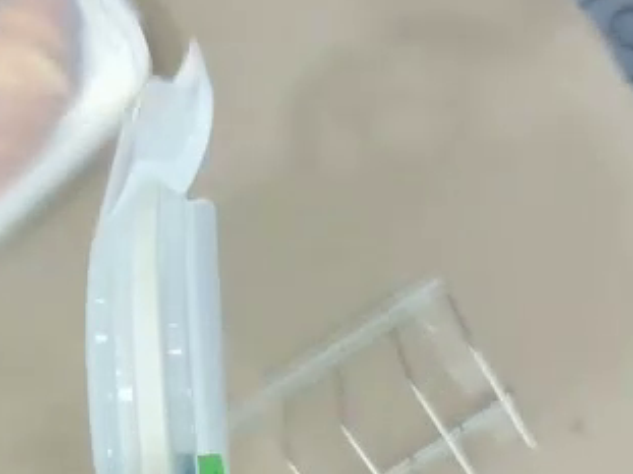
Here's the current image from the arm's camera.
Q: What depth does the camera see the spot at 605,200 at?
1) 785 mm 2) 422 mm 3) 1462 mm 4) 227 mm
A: 2
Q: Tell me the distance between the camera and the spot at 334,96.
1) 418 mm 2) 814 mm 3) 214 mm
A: 1
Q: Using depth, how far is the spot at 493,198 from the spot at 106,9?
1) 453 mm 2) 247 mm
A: 2
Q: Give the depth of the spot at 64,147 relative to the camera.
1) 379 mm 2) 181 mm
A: 1
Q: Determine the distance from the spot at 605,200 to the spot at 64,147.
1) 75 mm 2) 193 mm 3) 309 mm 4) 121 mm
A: 3
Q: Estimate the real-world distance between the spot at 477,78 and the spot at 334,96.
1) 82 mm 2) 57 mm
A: 1
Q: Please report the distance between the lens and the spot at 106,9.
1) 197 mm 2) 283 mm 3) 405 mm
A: 3
